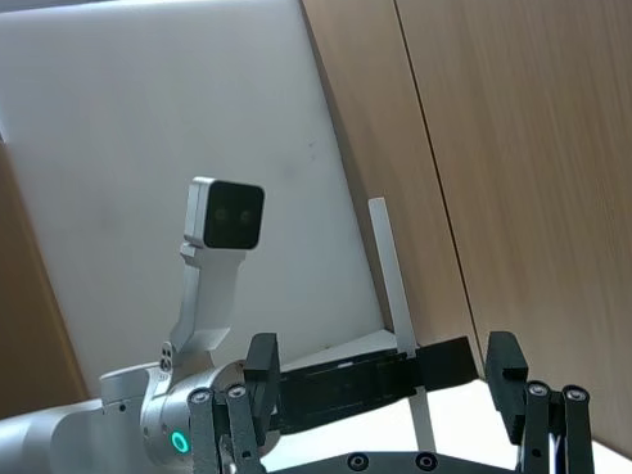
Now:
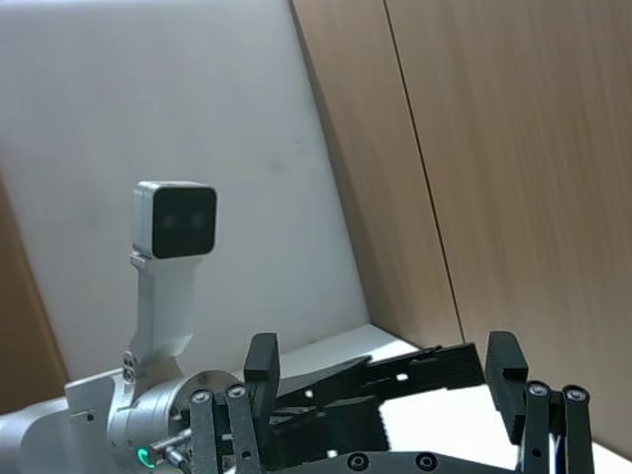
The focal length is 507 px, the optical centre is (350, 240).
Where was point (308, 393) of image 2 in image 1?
moved
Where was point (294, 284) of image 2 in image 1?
[308, 288]
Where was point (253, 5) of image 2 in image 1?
[266, 12]
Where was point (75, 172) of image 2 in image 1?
[91, 178]
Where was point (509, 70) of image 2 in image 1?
[521, 70]
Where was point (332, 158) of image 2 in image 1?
[344, 162]
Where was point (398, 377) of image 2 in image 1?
moved
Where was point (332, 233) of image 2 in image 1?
[345, 237]
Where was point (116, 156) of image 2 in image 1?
[131, 162]
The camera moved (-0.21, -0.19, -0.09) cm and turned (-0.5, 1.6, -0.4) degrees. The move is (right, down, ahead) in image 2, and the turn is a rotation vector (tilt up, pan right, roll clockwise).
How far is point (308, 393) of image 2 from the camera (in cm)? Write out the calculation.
Match in image 1: it moved, so can't triangulate
Depth ≈ 21.8 cm
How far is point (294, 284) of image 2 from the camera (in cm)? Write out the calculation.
Match in image 1: (308, 288)
Lens distortion: small
With the camera's turn undone = (308, 288) rotated by (0.5, -1.6, 0.4) degrees = (293, 283)
Shift in x = 293 - 294 = -1 px, too small to triangulate
Depth ≈ 97.3 cm
